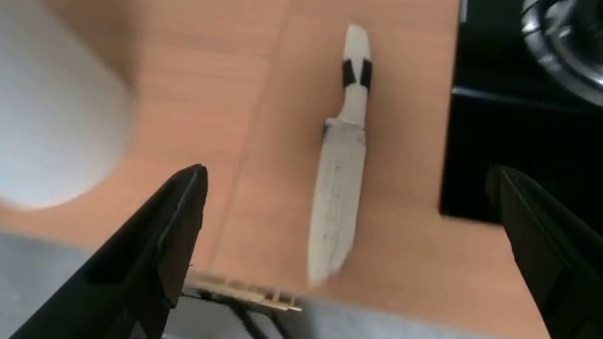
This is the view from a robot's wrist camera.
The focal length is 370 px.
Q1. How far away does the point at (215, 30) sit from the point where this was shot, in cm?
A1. 41.4 cm

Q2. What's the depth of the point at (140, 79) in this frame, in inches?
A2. 15.6 in

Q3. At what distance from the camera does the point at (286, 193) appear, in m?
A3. 0.331 m

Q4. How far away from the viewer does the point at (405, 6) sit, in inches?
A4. 15.8 in

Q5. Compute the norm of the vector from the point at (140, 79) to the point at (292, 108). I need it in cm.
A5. 16.5 cm

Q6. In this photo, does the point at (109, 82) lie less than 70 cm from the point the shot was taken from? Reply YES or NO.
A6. YES

